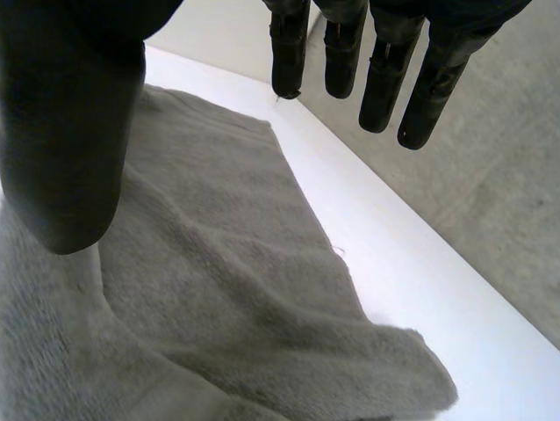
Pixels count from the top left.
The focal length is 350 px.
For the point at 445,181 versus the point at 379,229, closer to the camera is the point at 379,229.
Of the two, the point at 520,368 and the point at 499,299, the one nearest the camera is the point at 520,368.
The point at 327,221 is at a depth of 50.8 cm.
